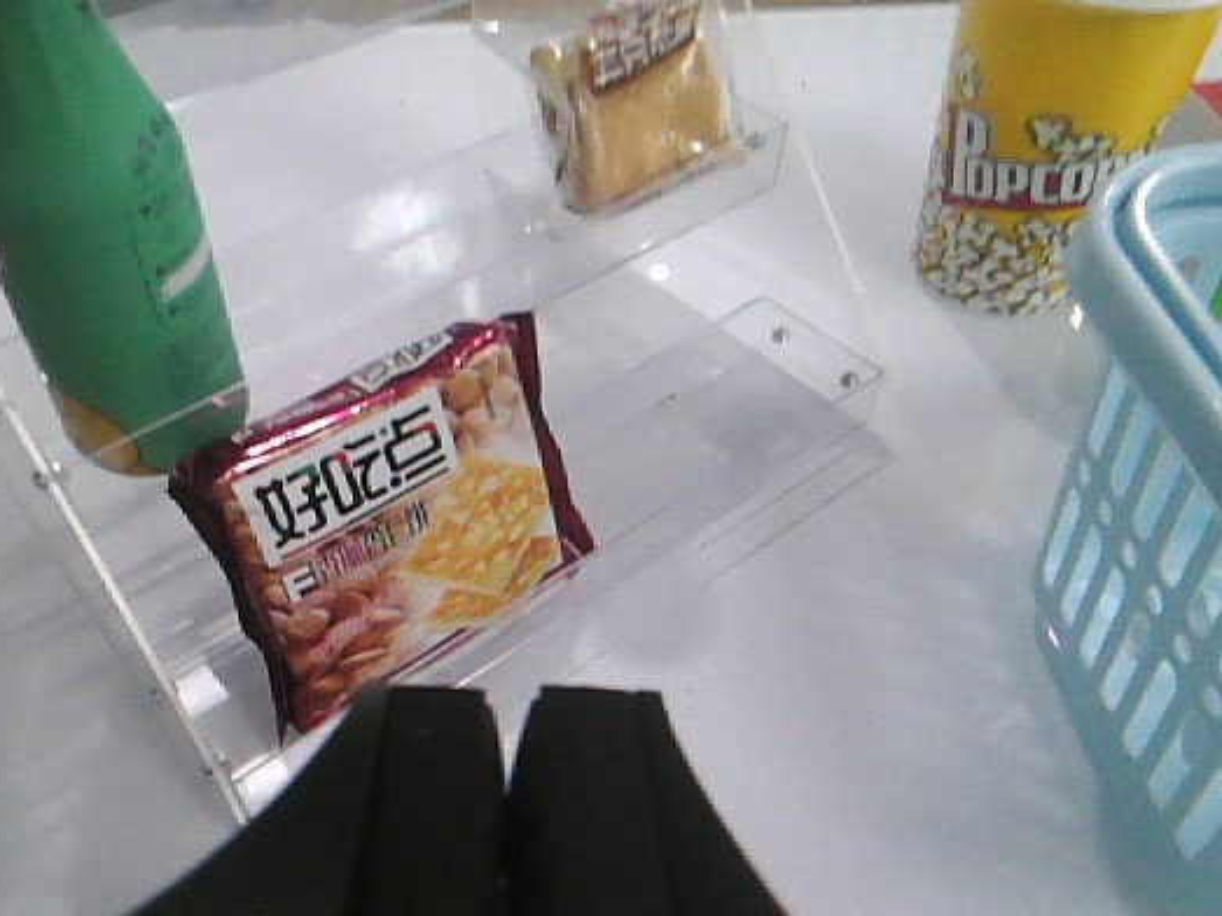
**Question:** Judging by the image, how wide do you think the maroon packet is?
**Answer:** 5.3 inches

